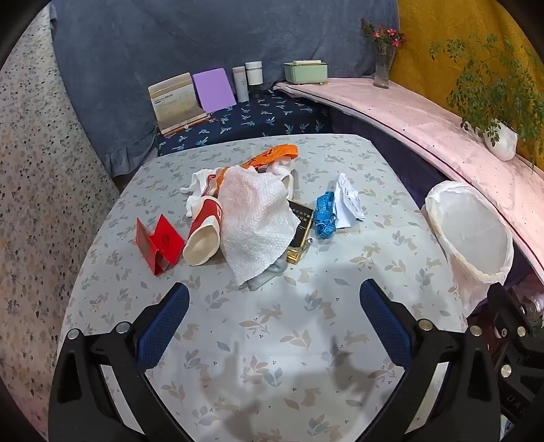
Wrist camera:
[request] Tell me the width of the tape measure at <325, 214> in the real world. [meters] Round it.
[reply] The breadth of the tape measure at <325, 214> is about 0.03 m.
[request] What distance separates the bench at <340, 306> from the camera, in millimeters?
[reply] Relative to the camera, the bench at <340, 306> sits at a depth of 228 mm.
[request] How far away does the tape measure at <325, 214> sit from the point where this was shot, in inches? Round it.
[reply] In camera coordinates, the tape measure at <325, 214> has a depth of 11 in.
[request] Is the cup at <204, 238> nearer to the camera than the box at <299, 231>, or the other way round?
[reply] When the box at <299, 231> and the cup at <204, 238> are compared by distance to the camera, the closer is the cup.
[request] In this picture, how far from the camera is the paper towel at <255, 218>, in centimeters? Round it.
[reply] Seen from the camera, the paper towel at <255, 218> lies at a depth of 25 cm.
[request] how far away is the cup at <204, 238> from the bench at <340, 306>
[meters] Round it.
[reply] A straight line from the bench at <340, 306> to the cup at <204, 238> would be 0.19 m long.
